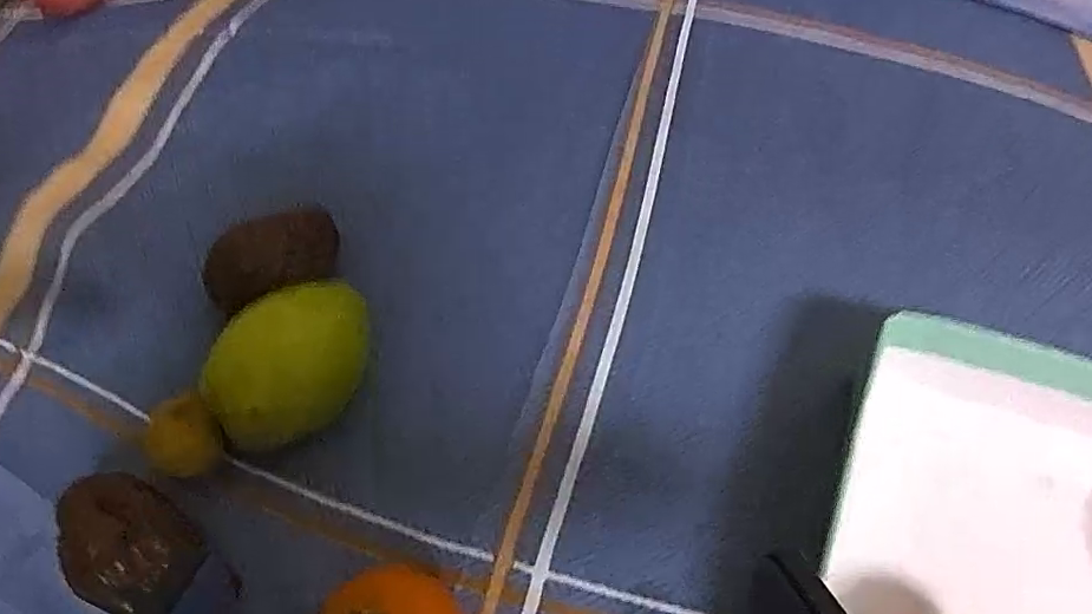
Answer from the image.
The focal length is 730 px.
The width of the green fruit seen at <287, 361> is 48 millimetres.
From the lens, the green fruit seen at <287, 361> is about 176 millimetres away.
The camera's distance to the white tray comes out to 151 millimetres.
